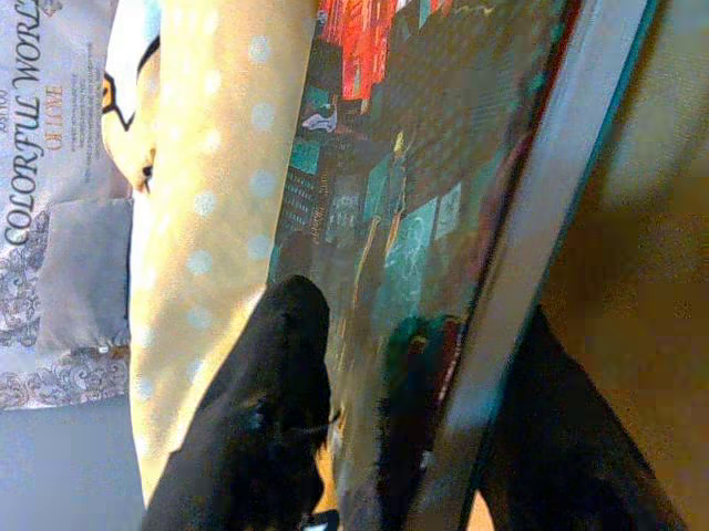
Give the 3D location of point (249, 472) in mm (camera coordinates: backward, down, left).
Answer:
(-60, 28, 14)

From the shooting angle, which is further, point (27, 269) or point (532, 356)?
point (27, 269)

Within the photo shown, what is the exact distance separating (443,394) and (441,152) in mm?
43

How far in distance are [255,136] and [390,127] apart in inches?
4.08

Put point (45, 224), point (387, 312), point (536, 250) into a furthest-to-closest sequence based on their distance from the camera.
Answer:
1. point (45, 224)
2. point (387, 312)
3. point (536, 250)

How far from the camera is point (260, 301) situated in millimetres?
86

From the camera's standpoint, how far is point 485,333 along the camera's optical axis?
0.201 feet

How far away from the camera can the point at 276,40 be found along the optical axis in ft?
0.626

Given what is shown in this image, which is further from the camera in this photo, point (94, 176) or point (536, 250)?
point (94, 176)

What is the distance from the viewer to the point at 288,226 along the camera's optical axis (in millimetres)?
196

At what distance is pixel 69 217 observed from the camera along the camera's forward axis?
80.1cm

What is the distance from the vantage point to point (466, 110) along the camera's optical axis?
7.4cm

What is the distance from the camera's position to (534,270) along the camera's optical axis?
61 millimetres

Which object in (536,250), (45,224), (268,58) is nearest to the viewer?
(536,250)

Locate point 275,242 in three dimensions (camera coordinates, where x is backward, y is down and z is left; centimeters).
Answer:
(-20.8, -1.0, 3.6)

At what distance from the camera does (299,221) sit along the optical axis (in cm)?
18.6

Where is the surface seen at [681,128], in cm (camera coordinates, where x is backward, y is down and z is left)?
(-7.7, -2.3, -5.7)

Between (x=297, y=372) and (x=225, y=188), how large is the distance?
5.90 inches

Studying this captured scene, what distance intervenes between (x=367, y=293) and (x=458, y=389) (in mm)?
49

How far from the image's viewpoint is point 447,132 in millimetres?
81

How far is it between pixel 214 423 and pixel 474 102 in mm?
63

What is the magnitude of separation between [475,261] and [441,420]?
0.075 feet

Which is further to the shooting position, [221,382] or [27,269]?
[27,269]
